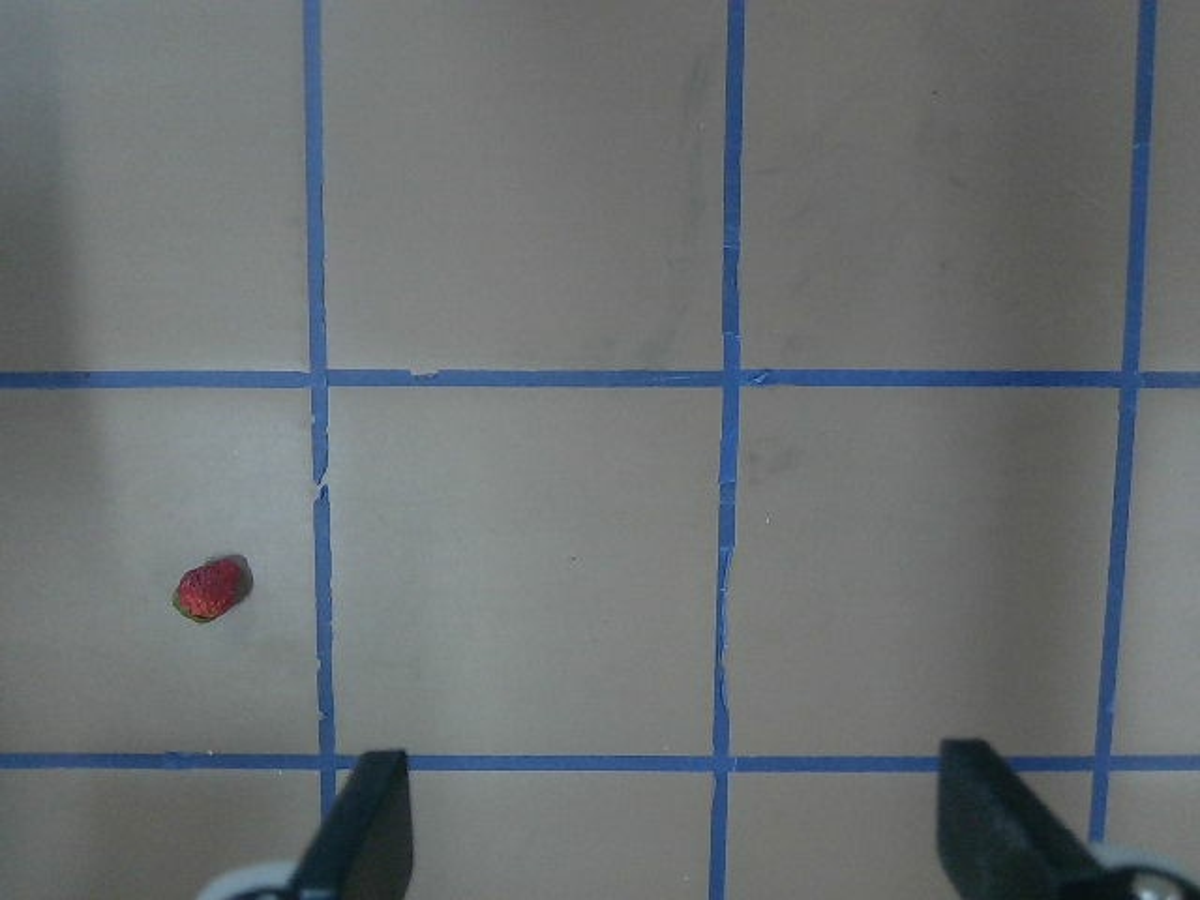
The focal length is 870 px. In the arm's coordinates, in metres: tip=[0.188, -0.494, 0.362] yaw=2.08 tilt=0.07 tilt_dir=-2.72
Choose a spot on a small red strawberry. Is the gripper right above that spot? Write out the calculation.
Small red strawberry: pixel (210, 589)
Where the gripper would land: (626, 527)
Offset right in the picture ≈ -0.242 m
Offset up in the picture ≈ -0.029 m
Picture right, in the arm's axes = (cos(yaw), sin(yaw)) = (cos(2.08), sin(2.08)) = (-0.487, 0.873)
Picture up, in the arm's axes = (-sin(yaw), cos(yaw)) = (-0.873, -0.487)
Move = offset right × picture right + offset up × picture up = -0.242 × (-0.487, 0.873) + (-0.029) × (-0.873, -0.487) = (0.143, -0.197) m
Target = tip + move = (0.188, -0.494) + (0.143, -0.197) = (0.331, -0.691) m
Length of the move = √(0.143² + (-0.197)²) = 0.243 m
Lined up (within 0.02 m)? 0.243 ≥ 0.02, so no
